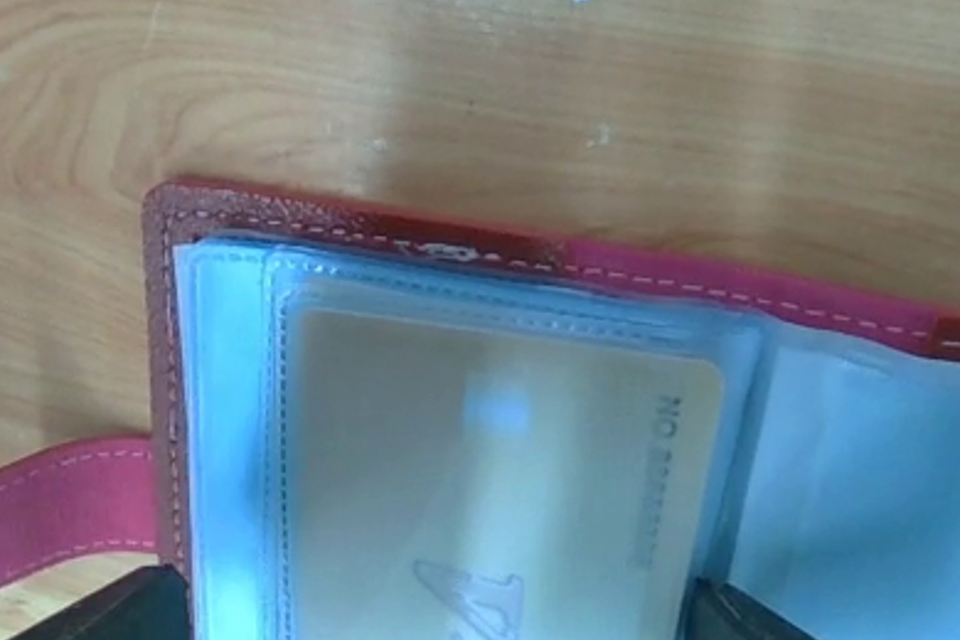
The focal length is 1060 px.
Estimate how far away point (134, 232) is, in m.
0.148
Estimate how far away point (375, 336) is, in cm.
13.3
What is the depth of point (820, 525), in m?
0.130
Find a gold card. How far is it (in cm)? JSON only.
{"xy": [496, 451], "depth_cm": 13.6}
